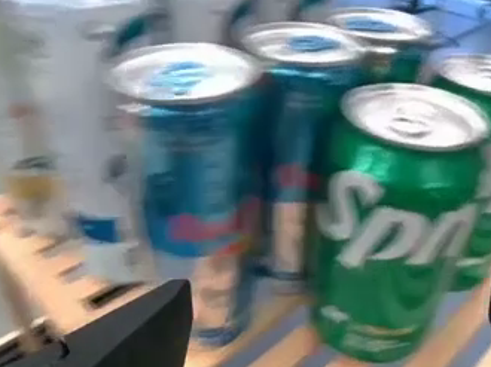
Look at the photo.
To center on the green Sprite can @ (390, 220), the arm must translate right.
The depth of the green Sprite can @ (390, 220) is 7.2 in.
The cans @ (337, 302) sits 4.8 in from the gripper's fingertips.
